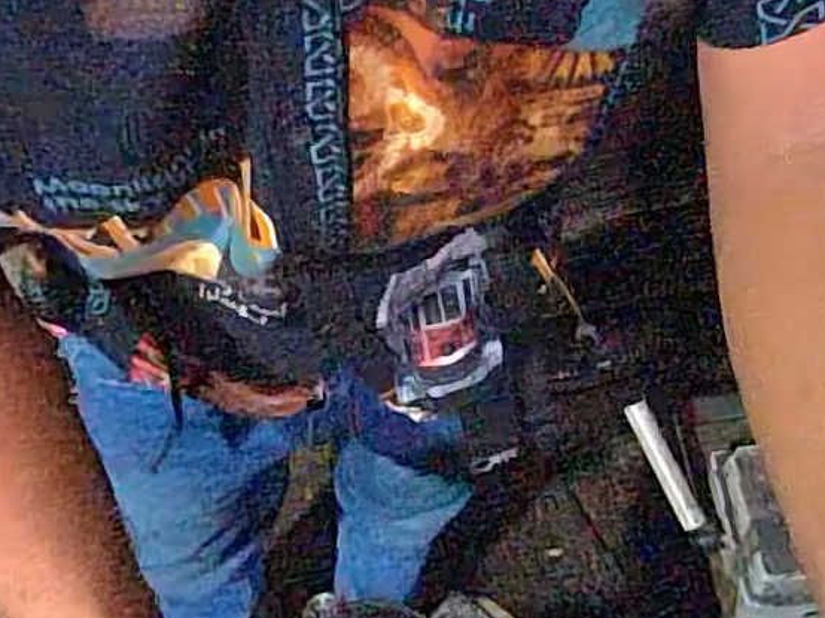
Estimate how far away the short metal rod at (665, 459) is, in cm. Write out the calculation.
Edges: (632, 402), (700, 535)
Physical size: about 12.0 cm
Apparent size = sqrt((700 - 632)^2 + (535 - 402)^2) = 149 px
Focal length: about 830 px
Distance = focal length * physical size / apparent size = 830 * 12.0 / 149 = 66.8 cm
